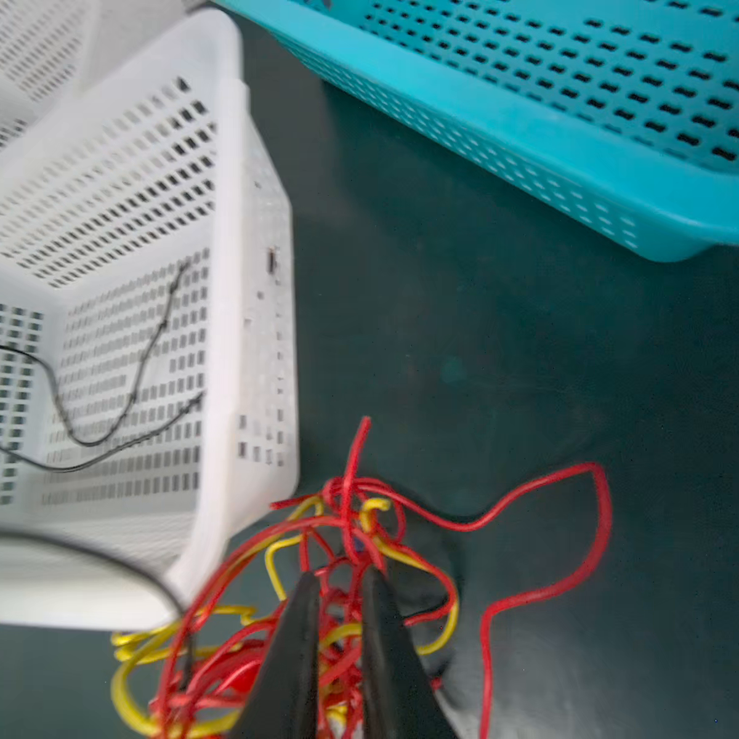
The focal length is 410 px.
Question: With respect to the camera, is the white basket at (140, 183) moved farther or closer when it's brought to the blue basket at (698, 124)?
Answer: Closer.

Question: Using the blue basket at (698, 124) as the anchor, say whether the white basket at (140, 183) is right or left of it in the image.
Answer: Left.

